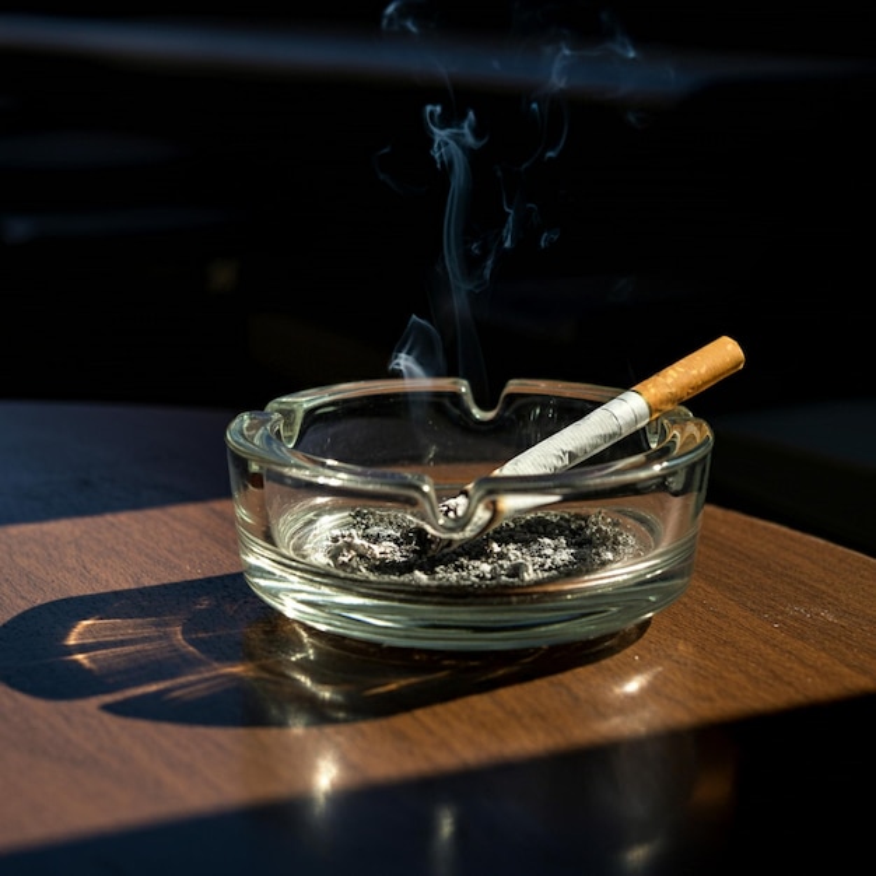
line length the glass ashtray seen at (x=402, y=542) to the orange cigarette filter seen at (x=690, y=375) ... 0.08 m
the orange cigarette filter seen at (x=690, y=375) physical width ... 0.01 m
the orange cigarette filter seen at (x=690, y=375) observed depth ... 0.49 m
viewer distance to the glass ashtray seen at (x=402, y=542) ... 0.47 m
